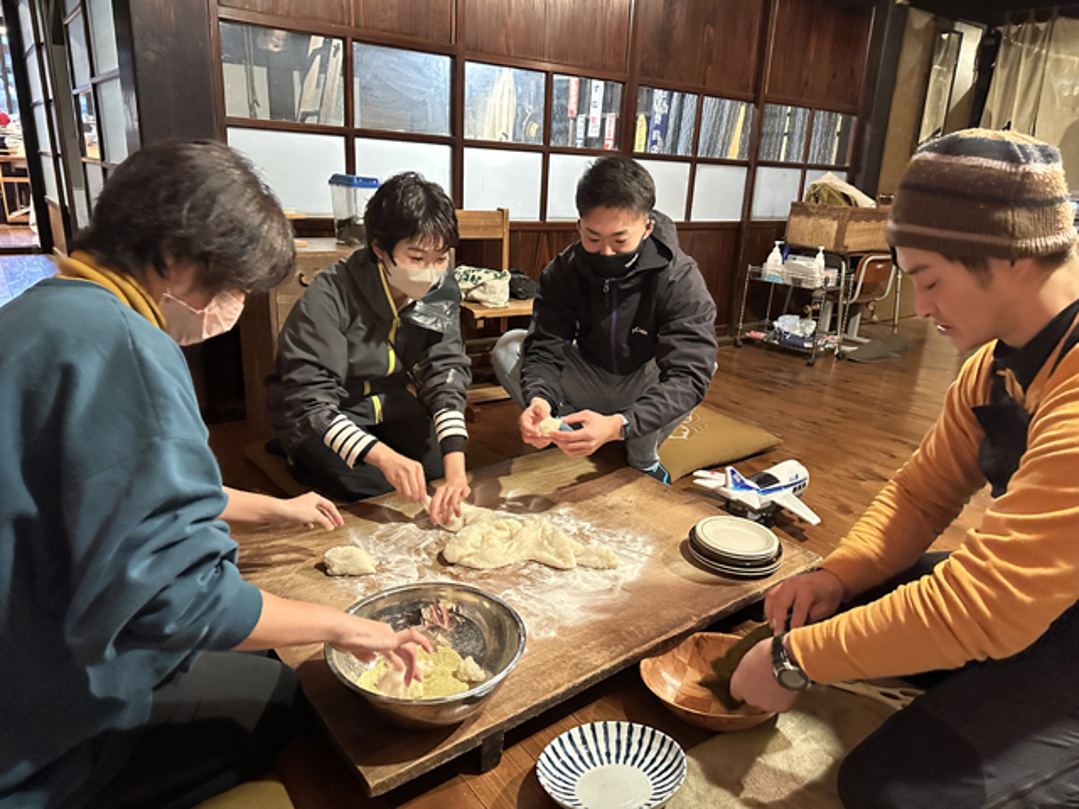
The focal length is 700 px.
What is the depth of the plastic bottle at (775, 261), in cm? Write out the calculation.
Edges: (778, 241), (771, 281)
True span: about 29.2 cm
Apparent span = sqrt((778 - 771)^2 + (281 - 241)^2) = 41 px
Depth = focal length * true span / apparent span = 700 * 29.2 / 41 = 498.5 cm
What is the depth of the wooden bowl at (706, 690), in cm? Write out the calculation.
Edges: (640, 661), (771, 715)
True span: about 29.1 cm
Apparent span = sqrt((771 - 640)^2 + (715 - 661)^2) = 142 px
Depth = focal length * true span / apparent span = 700 * 29.1 / 142 = 143.5 cm
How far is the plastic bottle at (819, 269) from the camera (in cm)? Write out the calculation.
Edges: (819, 246), (819, 287)
True span: about 27.3 cm
Apparent span = 287 - 246 = 41 px
Depth = focal length * true span / apparent span = 700 * 27.3 / 41 = 466.1 cm
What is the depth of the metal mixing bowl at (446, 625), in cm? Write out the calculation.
Edges: (323, 648), (525, 648)
True span: about 39.0 cm
Apparent span = 525 - 323 = 202 px
Depth = focal length * true span / apparent span = 700 * 39.0 / 202 = 135.1 cm
